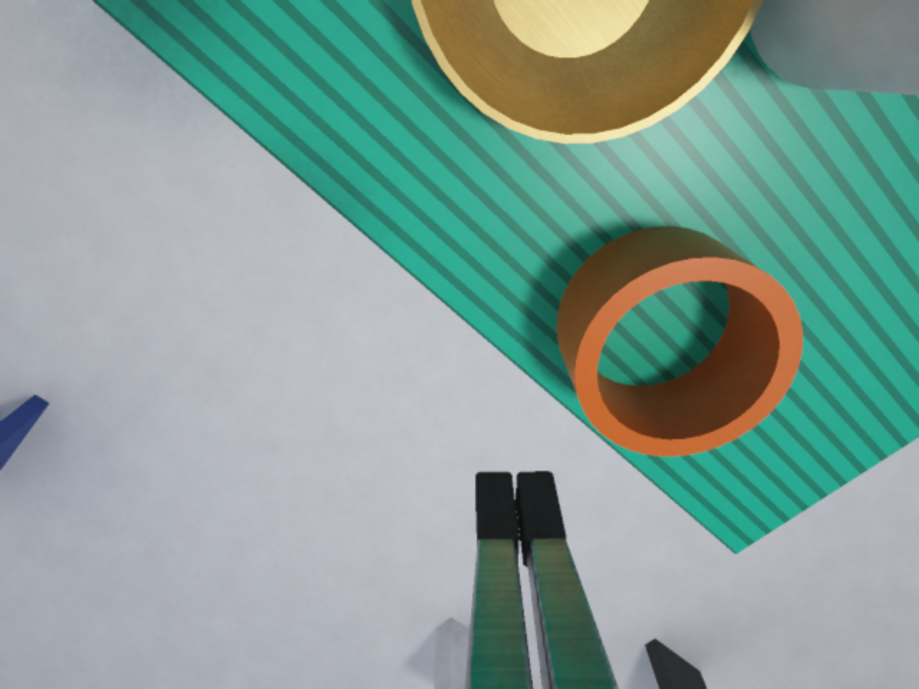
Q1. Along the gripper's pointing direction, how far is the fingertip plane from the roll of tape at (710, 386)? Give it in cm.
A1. 14.6 centimetres.

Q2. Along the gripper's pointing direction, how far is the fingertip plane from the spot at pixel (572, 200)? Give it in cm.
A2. 16.8 centimetres.

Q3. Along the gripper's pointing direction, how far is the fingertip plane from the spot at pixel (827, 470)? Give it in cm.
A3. 16.3 centimetres.

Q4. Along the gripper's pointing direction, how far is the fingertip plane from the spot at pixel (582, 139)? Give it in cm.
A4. 13.3 centimetres.

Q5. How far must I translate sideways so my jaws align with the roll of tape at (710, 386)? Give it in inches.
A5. Right: 4.4 inches.

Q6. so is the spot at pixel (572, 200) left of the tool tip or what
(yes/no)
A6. No.

